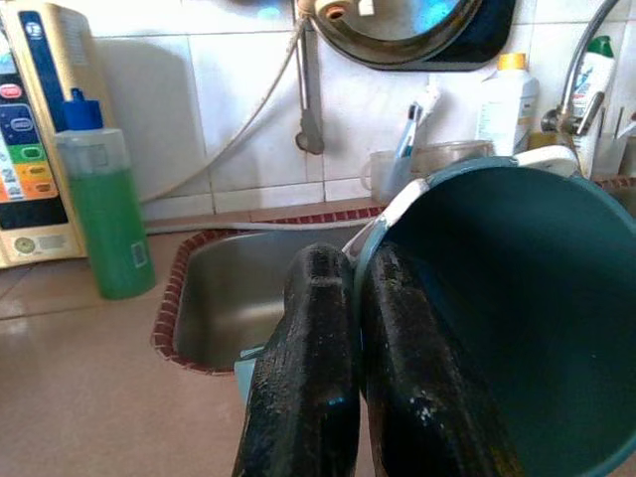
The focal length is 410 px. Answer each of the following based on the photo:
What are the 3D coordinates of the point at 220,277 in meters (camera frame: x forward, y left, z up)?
(0.588, 0.149, -0.061)

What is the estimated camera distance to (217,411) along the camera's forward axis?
274mm

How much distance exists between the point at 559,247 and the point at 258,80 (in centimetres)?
59.1

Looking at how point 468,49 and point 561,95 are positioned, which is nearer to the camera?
point 468,49

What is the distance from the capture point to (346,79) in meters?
0.641

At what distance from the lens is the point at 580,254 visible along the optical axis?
3.51 inches

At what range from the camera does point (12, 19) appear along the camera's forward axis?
375 mm

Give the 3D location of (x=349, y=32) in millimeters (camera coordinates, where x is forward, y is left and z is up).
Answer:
(574, -40, 294)

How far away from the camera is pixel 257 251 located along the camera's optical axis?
614 mm

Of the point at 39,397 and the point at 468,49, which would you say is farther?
the point at 468,49

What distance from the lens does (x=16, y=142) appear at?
40.9 cm

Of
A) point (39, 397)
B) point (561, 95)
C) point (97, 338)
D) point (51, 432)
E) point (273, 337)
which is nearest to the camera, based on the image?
point (273, 337)

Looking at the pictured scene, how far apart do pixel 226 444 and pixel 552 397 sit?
0.214 meters

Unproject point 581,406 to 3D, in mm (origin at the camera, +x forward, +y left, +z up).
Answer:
(84, -55, -36)

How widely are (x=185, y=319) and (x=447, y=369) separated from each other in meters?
0.406

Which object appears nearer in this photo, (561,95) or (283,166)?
(283,166)

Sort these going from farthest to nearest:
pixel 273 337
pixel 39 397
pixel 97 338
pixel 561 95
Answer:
pixel 561 95 > pixel 97 338 > pixel 39 397 > pixel 273 337

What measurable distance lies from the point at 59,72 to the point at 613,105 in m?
0.906

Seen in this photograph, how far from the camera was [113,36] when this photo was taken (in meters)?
0.551

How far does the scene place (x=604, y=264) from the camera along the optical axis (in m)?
0.084

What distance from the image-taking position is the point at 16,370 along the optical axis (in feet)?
1.060

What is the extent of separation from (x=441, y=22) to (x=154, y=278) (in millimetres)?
516

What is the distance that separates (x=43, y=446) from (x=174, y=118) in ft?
1.540
